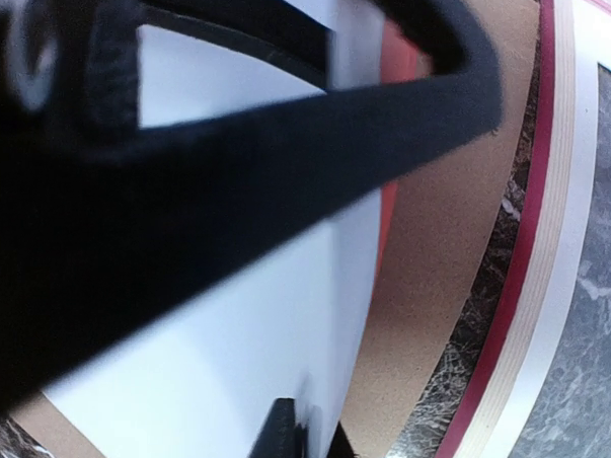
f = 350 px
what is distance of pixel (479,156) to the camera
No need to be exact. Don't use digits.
Fifteen centimetres
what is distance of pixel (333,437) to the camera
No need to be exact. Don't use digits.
Seven centimetres
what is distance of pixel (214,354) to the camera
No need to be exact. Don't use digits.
Seventeen centimetres
